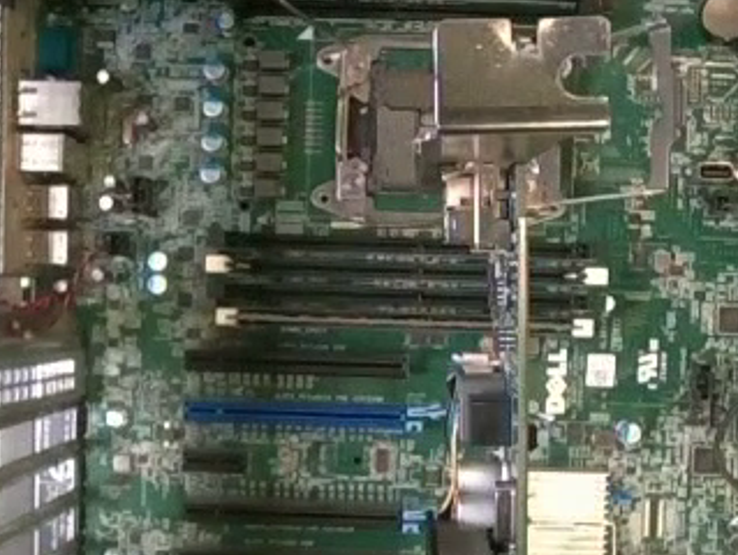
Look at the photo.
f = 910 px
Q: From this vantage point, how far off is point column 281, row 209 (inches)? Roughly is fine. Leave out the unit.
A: 15
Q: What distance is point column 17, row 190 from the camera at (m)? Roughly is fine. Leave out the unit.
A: 0.35
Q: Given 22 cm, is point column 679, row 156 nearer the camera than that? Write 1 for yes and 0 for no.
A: 0
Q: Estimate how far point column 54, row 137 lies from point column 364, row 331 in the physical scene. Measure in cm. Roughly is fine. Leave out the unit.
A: 14
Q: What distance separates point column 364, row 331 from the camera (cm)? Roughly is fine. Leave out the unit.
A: 37
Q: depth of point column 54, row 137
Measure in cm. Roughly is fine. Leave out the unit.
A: 35
